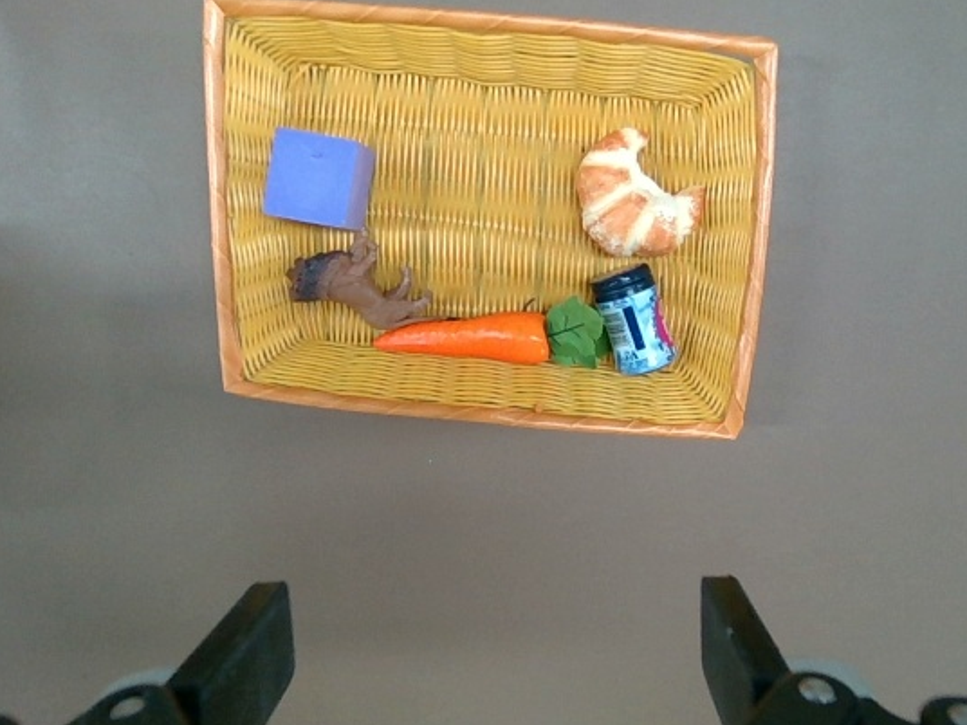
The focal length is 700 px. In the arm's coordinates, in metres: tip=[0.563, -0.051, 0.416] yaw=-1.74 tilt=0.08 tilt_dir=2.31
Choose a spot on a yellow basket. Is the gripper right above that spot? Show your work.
Yellow basket: pixel (478, 107)
Where the gripper would land: (551, 323)
Gap right in the image ≈ -0.054 m
Gap up in the image ≈ 0.164 m
Image right, in the arm's axes = (cos(yaw), sin(yaw)) = (cos(-1.74), sin(-1.74)) = (-0.168, -0.986)
Image up, in the arm's axes = (-sin(yaw), cos(yaw)) = (0.986, -0.168)
Move = gap right × image right + gap up × image up = -0.054 × (-0.168, -0.986) + 0.164 × (0.986, -0.168) = (0.171, 0.026) m
Goal = tip + move = (0.563, -0.051) + (0.171, 0.026) = (0.734, -0.025) m
Length of the move = √(0.171² + 0.026²) = 0.173 m
Lined up (within 0.02 m)? 0.173 ≥ 0.02, so no
